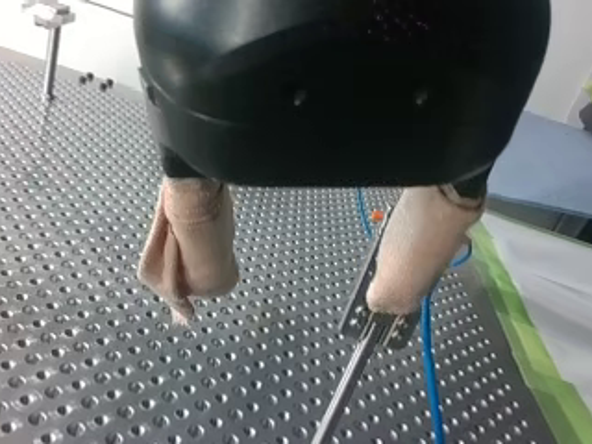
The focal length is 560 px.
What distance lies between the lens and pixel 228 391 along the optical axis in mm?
342

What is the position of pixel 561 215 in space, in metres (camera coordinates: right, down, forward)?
(0.434, -0.010, 0.938)

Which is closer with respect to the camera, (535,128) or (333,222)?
(333,222)

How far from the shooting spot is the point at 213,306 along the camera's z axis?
416 millimetres

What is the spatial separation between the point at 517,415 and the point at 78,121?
552mm

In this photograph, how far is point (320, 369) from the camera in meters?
0.391

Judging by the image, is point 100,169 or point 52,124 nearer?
point 100,169

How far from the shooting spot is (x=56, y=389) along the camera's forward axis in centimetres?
30.2

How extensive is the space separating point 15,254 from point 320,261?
0.875 ft

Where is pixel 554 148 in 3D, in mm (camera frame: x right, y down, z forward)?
(520, -147, 1160)

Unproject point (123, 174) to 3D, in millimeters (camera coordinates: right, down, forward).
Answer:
(-176, -48, 570)

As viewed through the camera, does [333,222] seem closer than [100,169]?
No

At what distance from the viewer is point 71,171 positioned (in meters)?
0.541

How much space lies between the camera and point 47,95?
694 millimetres

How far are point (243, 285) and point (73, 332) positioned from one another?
0.147 metres

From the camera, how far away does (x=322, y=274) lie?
0.520 metres

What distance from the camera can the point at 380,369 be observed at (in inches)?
16.32

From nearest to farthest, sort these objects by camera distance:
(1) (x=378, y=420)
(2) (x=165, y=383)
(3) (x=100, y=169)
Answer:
1. (2) (x=165, y=383)
2. (1) (x=378, y=420)
3. (3) (x=100, y=169)

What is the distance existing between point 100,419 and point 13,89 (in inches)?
20.96

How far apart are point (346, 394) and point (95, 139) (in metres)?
0.477

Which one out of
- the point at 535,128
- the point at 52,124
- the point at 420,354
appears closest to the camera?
the point at 420,354

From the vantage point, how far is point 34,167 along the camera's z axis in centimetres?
52.2

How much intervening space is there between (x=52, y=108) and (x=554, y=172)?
83.6 cm
